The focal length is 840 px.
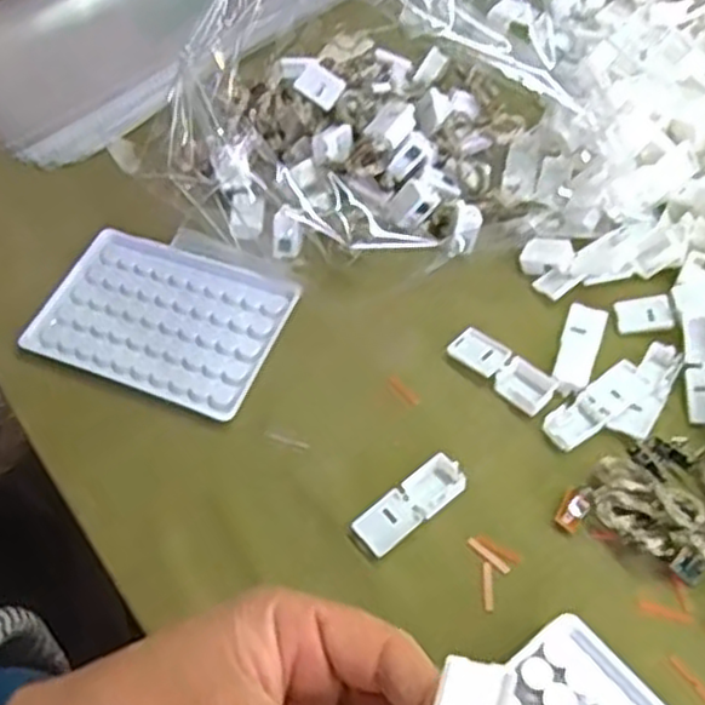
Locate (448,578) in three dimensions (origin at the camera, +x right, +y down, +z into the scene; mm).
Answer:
(42, 100, 378)

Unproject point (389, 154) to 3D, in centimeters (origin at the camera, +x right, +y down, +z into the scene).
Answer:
(2.0, -11.2, 47.4)

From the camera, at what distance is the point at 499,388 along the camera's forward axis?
43.1cm

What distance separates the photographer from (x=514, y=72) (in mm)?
423

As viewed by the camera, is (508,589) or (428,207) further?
(428,207)

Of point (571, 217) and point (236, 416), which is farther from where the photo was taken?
point (571, 217)

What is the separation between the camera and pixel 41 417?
16.49 inches

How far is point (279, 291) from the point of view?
463 mm

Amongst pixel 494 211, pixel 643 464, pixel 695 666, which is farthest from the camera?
pixel 494 211

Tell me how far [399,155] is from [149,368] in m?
0.186

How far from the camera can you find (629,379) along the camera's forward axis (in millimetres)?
427

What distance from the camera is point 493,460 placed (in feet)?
1.358

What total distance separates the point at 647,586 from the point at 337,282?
21.3 centimetres

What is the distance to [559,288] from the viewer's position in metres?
0.461

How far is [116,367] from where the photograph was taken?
17.11 inches

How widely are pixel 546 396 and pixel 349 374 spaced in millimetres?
98

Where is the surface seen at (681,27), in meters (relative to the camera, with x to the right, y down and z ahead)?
(0.210, -0.210, 0.555)

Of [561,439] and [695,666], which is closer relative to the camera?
[695,666]

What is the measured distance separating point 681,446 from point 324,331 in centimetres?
18.2

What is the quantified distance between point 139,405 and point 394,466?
0.438 feet

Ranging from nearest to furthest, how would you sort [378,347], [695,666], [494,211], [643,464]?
1. [695,666]
2. [643,464]
3. [378,347]
4. [494,211]

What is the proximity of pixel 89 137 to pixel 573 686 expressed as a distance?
42.7 centimetres

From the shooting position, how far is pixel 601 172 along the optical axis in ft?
1.617
